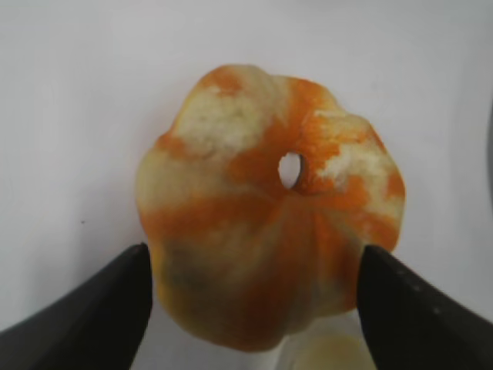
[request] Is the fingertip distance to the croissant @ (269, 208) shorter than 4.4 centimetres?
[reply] Yes
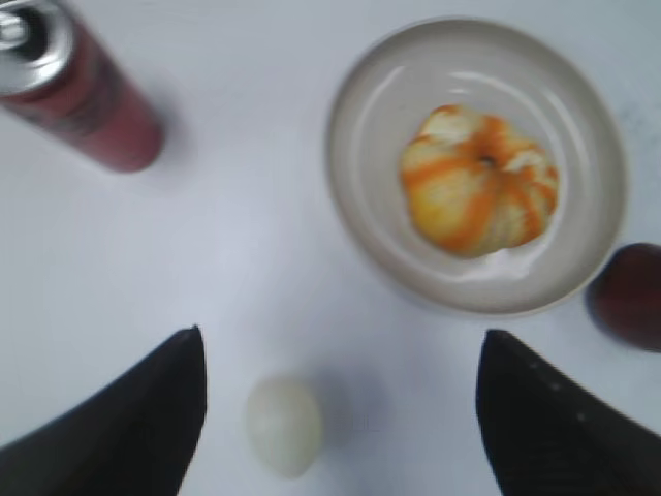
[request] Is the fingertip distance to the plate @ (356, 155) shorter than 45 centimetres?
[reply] Yes
